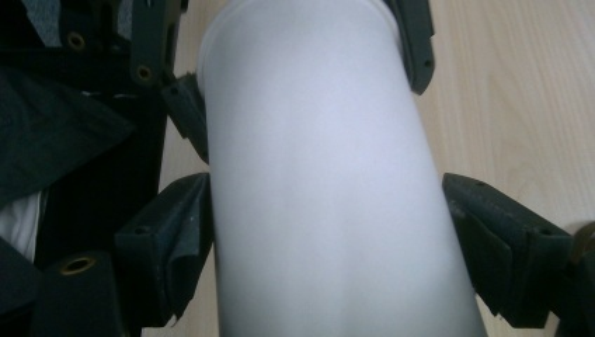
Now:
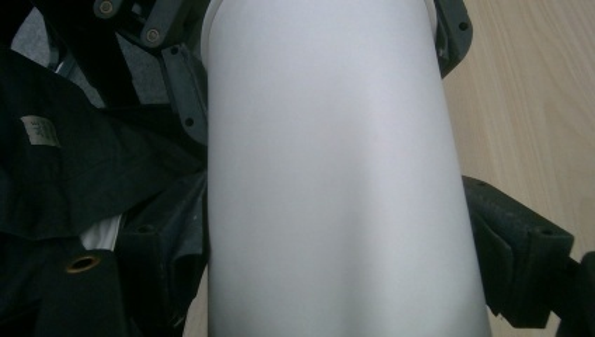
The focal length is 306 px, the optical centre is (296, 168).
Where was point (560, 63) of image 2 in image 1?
[504, 34]
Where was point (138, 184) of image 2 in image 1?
[58, 154]
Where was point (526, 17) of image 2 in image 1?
out of view
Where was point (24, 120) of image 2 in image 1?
out of view
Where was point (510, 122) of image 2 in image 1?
[458, 95]
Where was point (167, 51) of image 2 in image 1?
moved
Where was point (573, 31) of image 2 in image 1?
[517, 0]
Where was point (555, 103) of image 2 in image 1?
[497, 75]
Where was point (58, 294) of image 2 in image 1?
on the gripper
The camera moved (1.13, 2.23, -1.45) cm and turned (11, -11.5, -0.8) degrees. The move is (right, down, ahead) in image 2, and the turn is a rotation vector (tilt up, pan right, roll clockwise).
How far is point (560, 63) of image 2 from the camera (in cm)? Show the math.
Match in image 1: (504, 34)
Lens distortion: small
Corrected for the turn = (504, 34) rotated by (-11, 11.5, 0.8) degrees = (591, 86)
Disparity in x = 591 - 560 = 31 px
Pixels from centre = 591 - 296 = 295 px
Depth = (focal length * move right - pixels from centre * move ahead) / disparity = (306 * 1.13 - 295 * (-1.45)) / 31 = (345.78 - (-427.75)) / 31 = 773.53 / 31 = 25.0 cm
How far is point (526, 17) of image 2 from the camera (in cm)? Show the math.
Match in image 1: out of view, so can't triangulate
Depth by eye: about 27.4 cm
